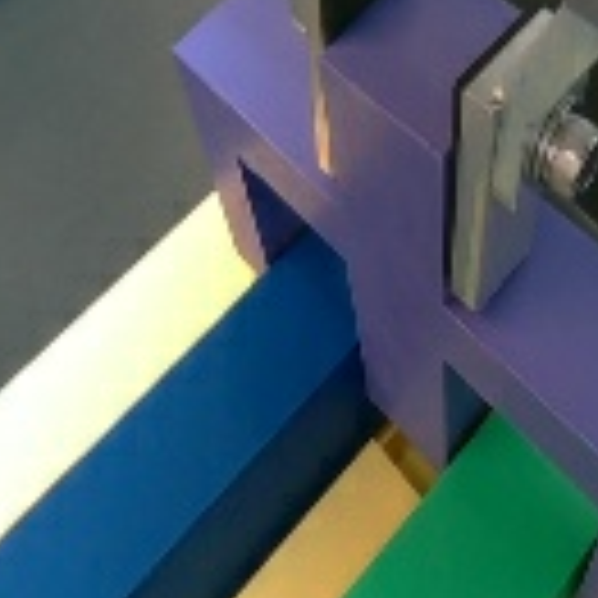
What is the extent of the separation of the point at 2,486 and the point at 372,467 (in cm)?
11.7

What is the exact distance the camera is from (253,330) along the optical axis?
0.668ft

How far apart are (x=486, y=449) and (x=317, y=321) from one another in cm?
5.5

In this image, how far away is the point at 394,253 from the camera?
0.500 ft

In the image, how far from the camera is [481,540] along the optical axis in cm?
16.4

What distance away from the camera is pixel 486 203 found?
122 millimetres

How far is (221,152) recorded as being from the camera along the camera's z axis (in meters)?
0.207

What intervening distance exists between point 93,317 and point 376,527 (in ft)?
0.379

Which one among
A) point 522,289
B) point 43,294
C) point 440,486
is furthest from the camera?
point 43,294

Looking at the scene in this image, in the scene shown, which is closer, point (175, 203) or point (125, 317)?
point (125, 317)

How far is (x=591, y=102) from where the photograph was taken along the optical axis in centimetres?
28.5

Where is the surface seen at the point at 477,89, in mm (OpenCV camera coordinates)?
(28, -25, 112)

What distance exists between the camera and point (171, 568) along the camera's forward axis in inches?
7.15

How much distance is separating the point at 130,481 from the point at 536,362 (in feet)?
0.350

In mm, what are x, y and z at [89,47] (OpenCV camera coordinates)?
(-111, -101, 401)

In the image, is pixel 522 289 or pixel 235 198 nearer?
pixel 522 289

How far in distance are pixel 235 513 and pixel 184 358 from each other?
0.036m

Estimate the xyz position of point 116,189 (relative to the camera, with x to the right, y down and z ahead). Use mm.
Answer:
(-86, -39, 354)

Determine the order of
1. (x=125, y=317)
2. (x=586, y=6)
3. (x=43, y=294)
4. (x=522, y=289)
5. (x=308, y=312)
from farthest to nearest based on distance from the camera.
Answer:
(x=43, y=294), (x=125, y=317), (x=308, y=312), (x=522, y=289), (x=586, y=6)

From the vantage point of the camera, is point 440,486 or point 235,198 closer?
point 440,486

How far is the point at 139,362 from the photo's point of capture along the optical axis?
9.69 inches

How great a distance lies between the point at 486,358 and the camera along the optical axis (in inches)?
5.63
